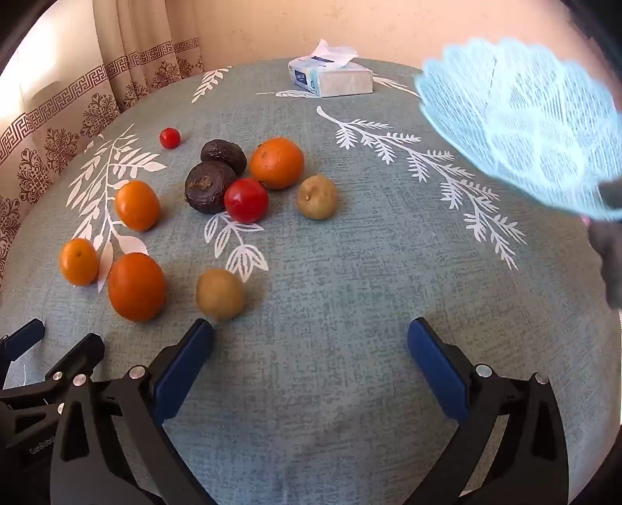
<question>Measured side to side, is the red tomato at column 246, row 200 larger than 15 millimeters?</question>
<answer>yes</answer>
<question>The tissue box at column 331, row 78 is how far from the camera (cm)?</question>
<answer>26.5 centimeters</answer>
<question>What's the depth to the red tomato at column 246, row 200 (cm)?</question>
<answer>14.3 centimeters</answer>
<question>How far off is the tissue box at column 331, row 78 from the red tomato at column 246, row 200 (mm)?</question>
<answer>255 millimeters</answer>
